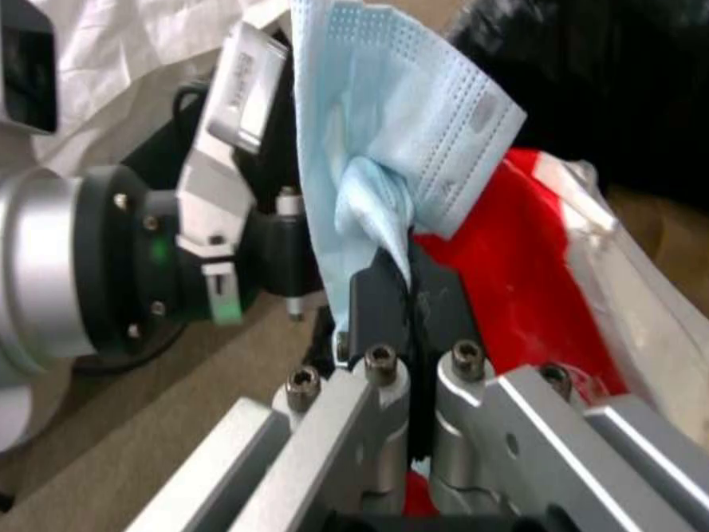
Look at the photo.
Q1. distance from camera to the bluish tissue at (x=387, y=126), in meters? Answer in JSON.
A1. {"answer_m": 0.119}

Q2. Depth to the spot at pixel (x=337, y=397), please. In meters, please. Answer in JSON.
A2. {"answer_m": 0.078}

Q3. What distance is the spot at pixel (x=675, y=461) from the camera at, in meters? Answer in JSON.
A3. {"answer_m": 0.063}

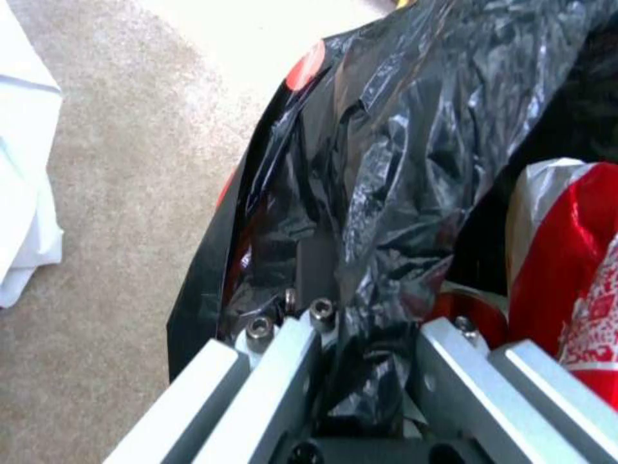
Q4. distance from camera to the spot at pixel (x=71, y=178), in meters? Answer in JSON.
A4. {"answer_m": 0.467}

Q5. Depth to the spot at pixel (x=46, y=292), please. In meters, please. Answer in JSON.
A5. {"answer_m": 0.384}

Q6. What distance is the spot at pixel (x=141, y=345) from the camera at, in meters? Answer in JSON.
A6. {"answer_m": 0.395}

